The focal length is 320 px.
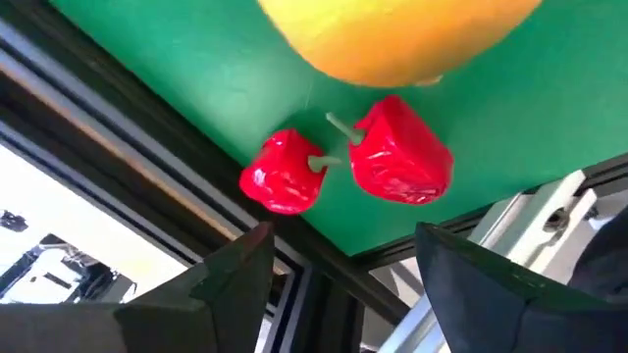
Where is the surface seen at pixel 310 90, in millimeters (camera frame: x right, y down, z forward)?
(-2, -32, 114)

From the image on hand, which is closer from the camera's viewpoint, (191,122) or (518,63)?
(518,63)

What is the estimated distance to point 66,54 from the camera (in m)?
0.115

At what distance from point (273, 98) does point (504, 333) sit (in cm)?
9.9

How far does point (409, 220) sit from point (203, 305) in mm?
113

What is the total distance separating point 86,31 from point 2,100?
5.1 centimetres

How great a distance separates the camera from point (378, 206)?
148 mm

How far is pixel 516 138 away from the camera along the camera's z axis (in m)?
0.109

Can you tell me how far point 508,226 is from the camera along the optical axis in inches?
4.69

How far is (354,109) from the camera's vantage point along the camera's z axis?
115 millimetres

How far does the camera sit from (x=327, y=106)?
11.6cm

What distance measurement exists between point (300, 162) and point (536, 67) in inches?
3.08

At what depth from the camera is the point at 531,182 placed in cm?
12.1

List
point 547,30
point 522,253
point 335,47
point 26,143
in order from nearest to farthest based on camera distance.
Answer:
1. point 335,47
2. point 547,30
3. point 522,253
4. point 26,143

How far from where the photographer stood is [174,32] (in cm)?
10.9

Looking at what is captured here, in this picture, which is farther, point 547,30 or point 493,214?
point 493,214

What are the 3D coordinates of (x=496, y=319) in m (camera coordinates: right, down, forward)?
(0.037, 0.029, 0.065)

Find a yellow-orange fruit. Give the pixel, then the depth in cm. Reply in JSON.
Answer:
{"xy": [392, 40], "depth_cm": 4.9}
